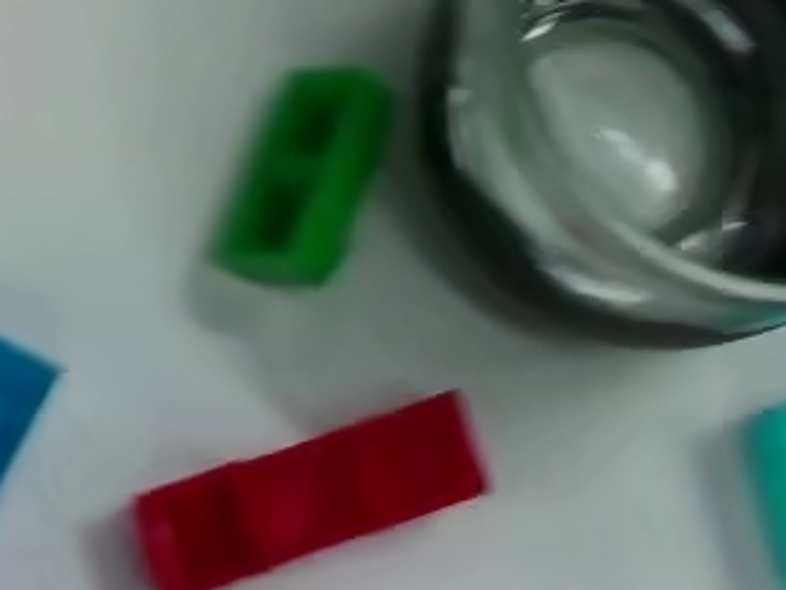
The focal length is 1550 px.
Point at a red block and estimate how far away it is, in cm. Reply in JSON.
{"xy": [230, 522], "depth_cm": 21.9}
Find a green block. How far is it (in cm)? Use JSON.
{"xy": [322, 144], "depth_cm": 22.7}
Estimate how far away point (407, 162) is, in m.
0.24
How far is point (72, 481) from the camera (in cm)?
22.1
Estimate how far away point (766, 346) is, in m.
0.25
